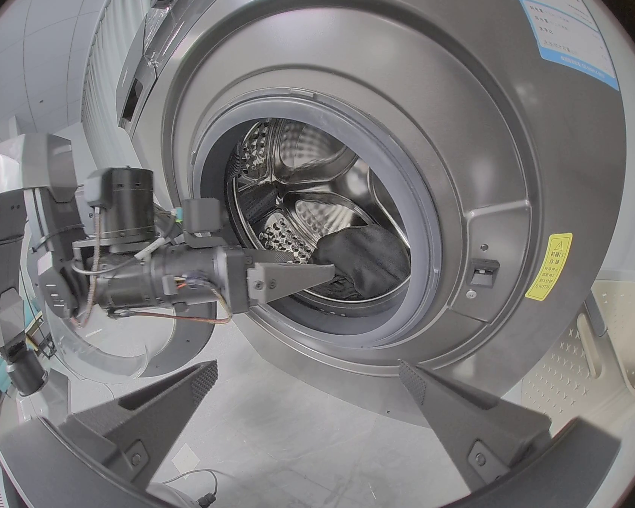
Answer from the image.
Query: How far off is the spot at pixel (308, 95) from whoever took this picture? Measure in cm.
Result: 10.9 centimetres
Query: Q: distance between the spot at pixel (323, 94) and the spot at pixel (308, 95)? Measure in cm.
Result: 1.0 centimetres
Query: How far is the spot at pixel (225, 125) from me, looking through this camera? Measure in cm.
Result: 15.0 centimetres
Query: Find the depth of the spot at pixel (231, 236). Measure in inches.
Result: 12.5 inches
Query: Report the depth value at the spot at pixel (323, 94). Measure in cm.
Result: 10.6 centimetres
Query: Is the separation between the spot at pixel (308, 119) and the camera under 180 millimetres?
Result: yes
